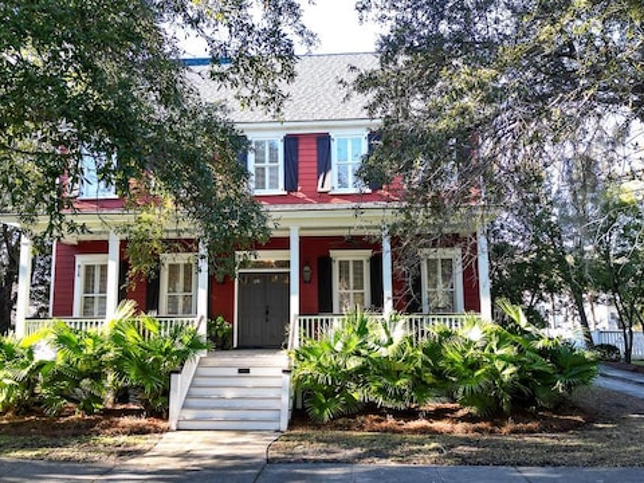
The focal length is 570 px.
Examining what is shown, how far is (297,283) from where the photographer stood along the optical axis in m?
12.3

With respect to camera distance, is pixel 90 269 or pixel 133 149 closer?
pixel 133 149

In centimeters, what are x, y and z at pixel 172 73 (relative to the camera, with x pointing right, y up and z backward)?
(-223, 251, -843)

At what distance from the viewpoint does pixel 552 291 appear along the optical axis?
22.5 m

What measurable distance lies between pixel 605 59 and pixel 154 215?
790 centimetres

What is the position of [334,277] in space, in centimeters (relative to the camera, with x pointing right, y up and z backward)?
(32, -91, -1456)

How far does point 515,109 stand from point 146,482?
250 inches

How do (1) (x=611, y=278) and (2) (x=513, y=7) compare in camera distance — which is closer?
(2) (x=513, y=7)

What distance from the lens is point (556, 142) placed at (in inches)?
269

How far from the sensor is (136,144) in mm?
6152

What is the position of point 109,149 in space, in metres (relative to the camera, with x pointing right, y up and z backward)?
(-2.19, 0.95, -5.84)

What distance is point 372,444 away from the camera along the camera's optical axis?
8212mm

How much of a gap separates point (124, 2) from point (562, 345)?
9182 millimetres

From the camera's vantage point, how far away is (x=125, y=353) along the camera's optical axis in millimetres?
9897

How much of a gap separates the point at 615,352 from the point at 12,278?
982 inches

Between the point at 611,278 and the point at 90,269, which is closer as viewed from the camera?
the point at 90,269

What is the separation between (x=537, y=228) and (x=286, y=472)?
15.3 meters

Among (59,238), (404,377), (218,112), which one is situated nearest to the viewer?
(59,238)

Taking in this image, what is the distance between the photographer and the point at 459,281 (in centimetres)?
1412

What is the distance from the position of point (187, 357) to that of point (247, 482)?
424 centimetres

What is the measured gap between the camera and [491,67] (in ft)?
24.1

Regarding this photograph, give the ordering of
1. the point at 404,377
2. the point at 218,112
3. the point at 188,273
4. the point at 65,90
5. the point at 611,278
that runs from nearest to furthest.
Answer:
the point at 65,90
the point at 404,377
the point at 218,112
the point at 188,273
the point at 611,278

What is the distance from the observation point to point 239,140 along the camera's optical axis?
9866 millimetres
